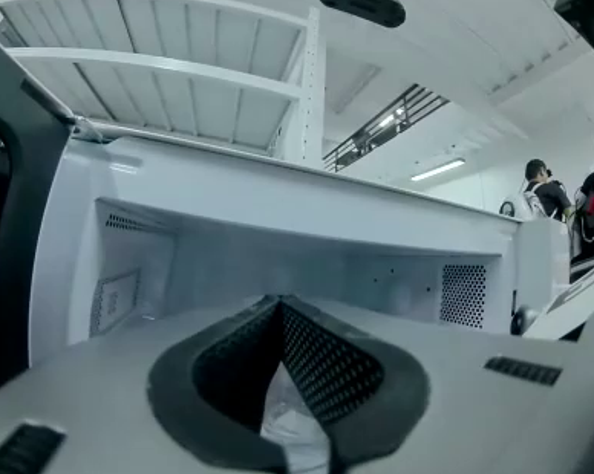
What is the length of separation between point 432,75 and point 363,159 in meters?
2.722

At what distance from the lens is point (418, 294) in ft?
0.821

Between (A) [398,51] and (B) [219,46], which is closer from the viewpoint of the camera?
(B) [219,46]

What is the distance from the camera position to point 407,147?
3.670 meters

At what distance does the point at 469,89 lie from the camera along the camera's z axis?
1.898 metres

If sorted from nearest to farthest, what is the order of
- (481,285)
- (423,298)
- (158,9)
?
1. (481,285)
2. (423,298)
3. (158,9)

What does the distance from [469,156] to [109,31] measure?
4876mm

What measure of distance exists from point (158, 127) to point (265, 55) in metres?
0.713

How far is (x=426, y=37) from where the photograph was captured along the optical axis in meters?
1.479

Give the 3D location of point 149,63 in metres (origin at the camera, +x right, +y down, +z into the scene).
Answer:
(-0.496, -0.562, 0.537)

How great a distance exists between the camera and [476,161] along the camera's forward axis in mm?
3288

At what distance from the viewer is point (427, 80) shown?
1.735 metres

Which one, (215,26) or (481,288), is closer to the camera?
(481,288)

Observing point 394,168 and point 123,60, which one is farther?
point 394,168

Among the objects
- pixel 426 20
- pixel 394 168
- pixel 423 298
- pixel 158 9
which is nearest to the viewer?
pixel 423 298

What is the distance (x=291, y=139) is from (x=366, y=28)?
1.659 m

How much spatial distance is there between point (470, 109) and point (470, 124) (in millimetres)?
911

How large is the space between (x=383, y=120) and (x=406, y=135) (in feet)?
4.042

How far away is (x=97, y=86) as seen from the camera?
2.154ft

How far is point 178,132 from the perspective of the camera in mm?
1078

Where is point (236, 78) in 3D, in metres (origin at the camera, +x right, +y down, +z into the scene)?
(-0.199, -0.525, 0.635)

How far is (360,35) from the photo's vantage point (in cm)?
145.1

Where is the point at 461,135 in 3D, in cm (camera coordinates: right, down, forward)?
(263.9, -146.6, 301.7)
